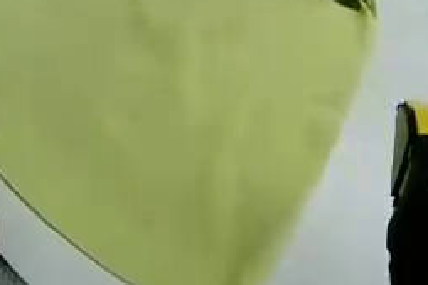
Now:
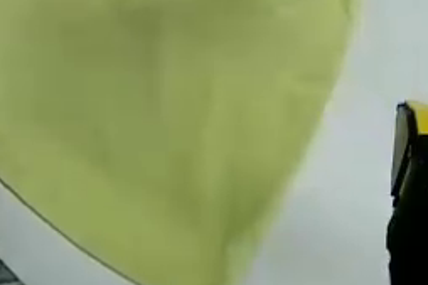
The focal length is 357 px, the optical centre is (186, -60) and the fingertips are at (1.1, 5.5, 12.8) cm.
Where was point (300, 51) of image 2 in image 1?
[314, 72]
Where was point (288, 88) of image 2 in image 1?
[302, 109]
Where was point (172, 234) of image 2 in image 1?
[185, 249]
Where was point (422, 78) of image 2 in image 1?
out of view
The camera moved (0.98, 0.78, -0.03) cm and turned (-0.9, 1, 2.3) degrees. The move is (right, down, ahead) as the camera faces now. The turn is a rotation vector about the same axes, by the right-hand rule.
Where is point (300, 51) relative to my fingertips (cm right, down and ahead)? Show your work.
In image 1: (314, 72)
Lens distortion: too large to triangulate
Depth ~ 20.6 cm
Right of the camera ~ 7.1 cm
Down from the camera ~ 6.9 cm
Offset = (right, down, depth) - fingertips = (7.1, 6.9, 20.6) - (1.1, 5.5, 12.8) = (6.0, 1.4, 7.8) cm
Between the fingers? no
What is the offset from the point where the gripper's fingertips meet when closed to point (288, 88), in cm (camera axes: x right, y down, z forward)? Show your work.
In image 1: (302, 109)
Lens distortion: too large to triangulate
Depth ~ 18.7 cm
Right of the camera ~ 5.9 cm
Down from the camera ~ 8.5 cm
Offset = (right, down, depth) - fingertips = (5.9, 8.5, 18.7) - (1.1, 5.5, 12.8) = (4.8, 3.0, 5.9) cm
Between the fingers? no
